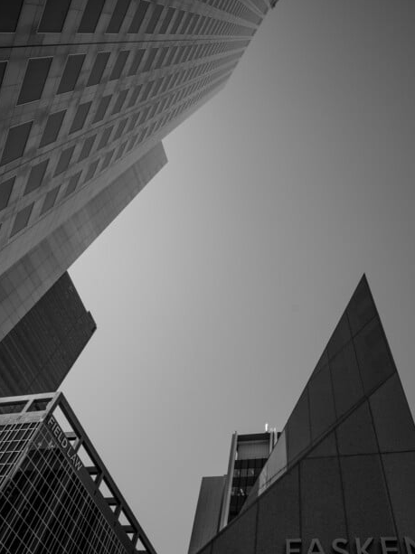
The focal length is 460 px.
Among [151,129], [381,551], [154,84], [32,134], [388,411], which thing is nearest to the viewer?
[381,551]

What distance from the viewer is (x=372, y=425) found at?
16667mm

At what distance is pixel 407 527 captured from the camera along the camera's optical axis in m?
13.4

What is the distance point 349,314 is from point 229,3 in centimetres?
5159

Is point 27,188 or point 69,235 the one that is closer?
point 27,188

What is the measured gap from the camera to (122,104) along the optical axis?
118ft

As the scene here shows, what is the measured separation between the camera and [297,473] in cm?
1613

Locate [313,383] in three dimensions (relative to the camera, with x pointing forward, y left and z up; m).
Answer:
(22.82, -5.22, -5.25)

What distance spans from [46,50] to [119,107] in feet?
47.7

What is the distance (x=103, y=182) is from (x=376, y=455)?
38941mm

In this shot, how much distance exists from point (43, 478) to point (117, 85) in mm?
67808

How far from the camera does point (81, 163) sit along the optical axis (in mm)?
35092

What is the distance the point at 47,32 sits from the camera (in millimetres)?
20807

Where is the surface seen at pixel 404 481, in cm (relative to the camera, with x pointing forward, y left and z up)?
(1452, -617, -639)

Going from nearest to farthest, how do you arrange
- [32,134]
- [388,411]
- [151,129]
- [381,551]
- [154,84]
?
1. [381,551]
2. [388,411]
3. [32,134]
4. [154,84]
5. [151,129]

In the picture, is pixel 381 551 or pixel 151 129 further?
pixel 151 129

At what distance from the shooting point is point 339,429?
17.2 metres

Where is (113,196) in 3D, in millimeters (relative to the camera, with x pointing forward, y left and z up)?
(77529, 15786, 13540)

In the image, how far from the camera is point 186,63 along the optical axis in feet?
166

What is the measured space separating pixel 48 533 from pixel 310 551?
7546 cm

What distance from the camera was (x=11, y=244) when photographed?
104ft

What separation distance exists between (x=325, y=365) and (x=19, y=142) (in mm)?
19409
